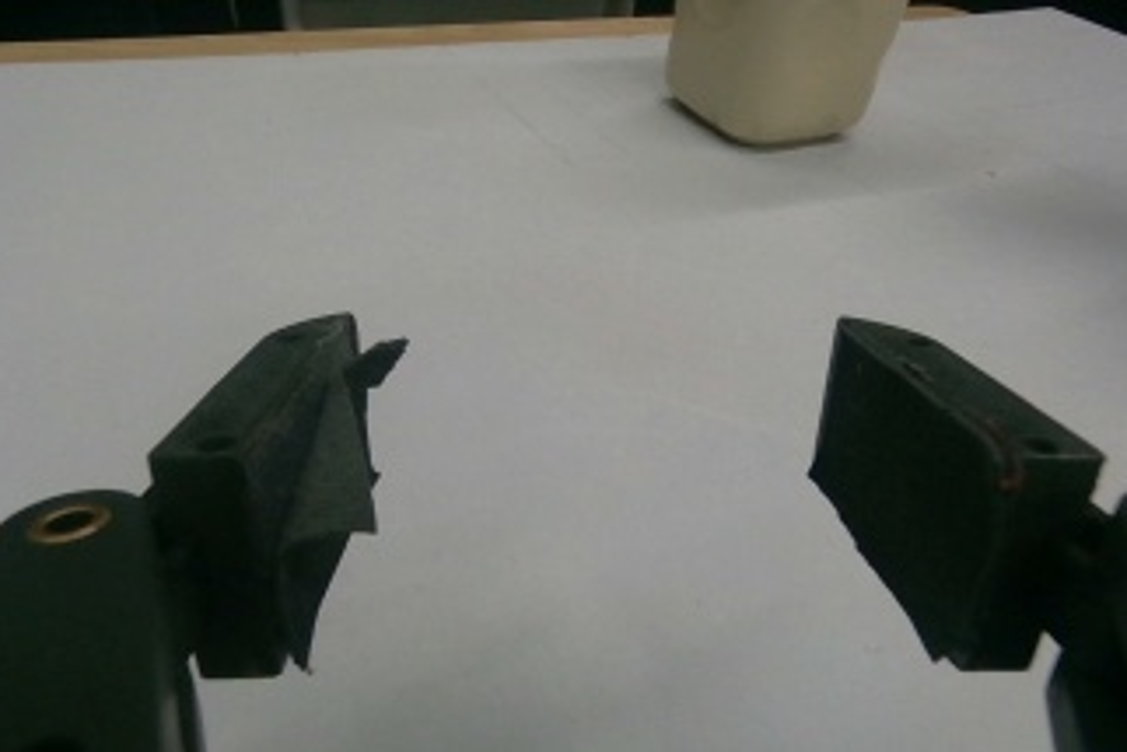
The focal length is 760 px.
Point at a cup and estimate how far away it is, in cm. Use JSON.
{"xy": [782, 64], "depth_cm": 32.0}
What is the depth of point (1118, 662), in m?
0.07
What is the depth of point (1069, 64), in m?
0.52
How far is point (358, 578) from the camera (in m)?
0.16
